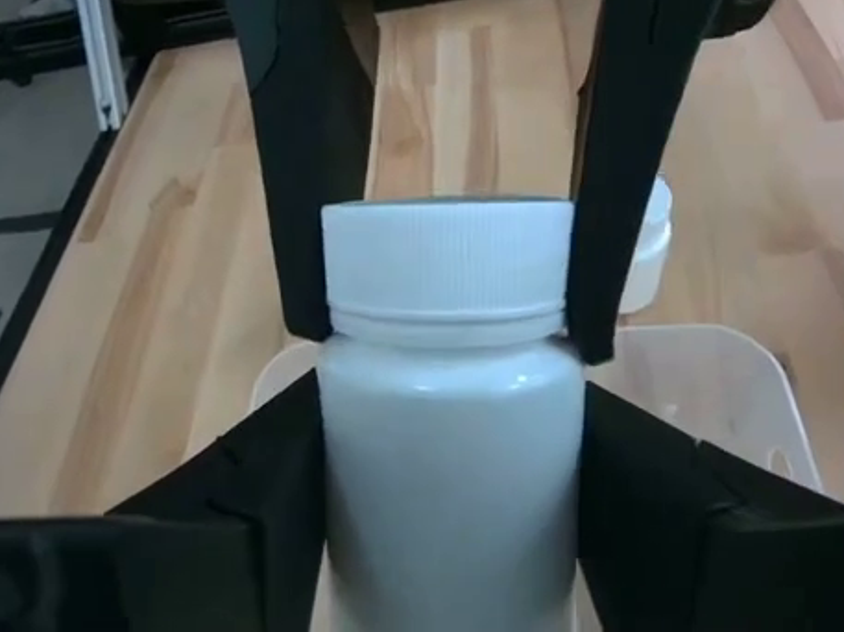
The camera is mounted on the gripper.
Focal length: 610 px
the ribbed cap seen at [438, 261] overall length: 3.1 centimetres
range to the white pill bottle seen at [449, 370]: 7.1 centimetres
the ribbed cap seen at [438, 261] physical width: 1.4 centimetres
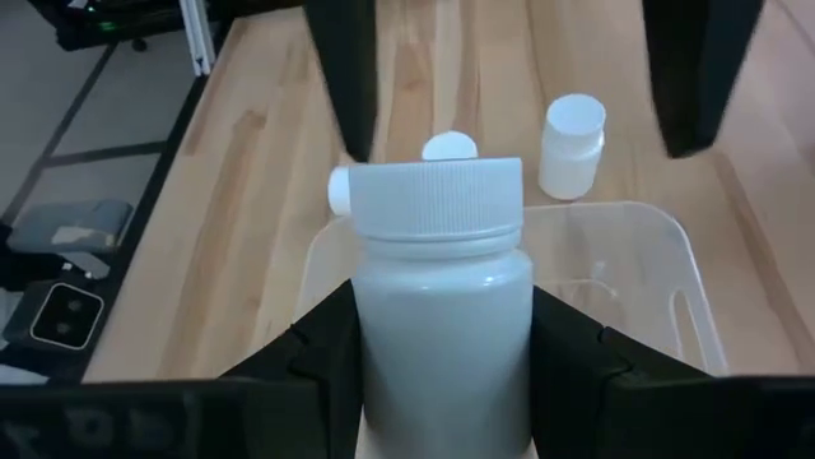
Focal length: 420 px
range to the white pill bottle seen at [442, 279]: 7.2 centimetres
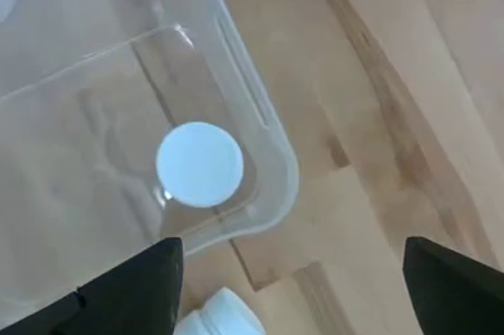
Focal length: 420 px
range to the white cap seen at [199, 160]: 18.0 centimetres
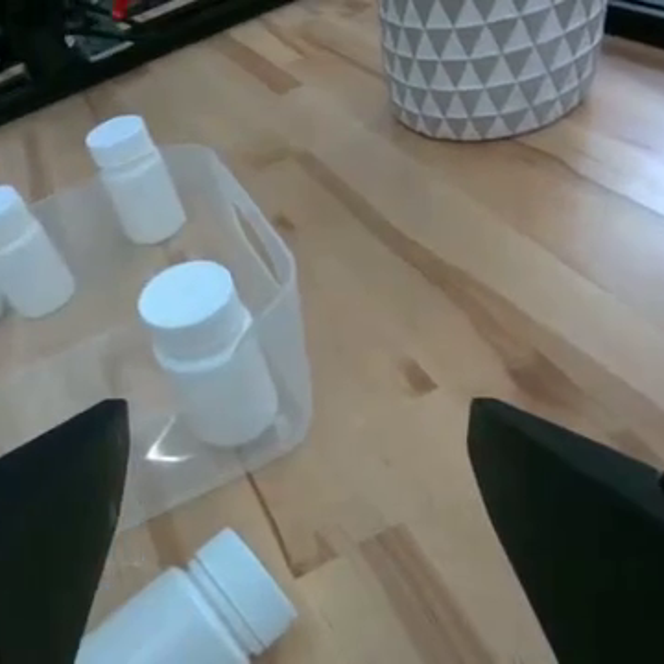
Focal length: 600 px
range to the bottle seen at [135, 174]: 35.2 centimetres
